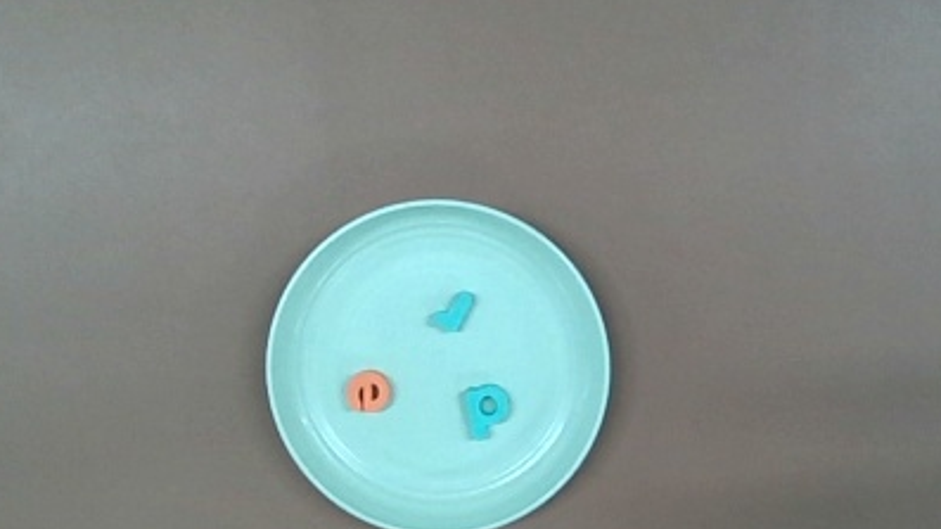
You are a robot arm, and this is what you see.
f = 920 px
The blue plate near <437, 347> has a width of 19.8 cm.
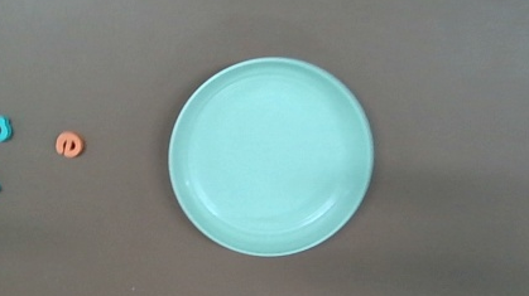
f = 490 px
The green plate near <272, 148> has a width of 19.9 cm.
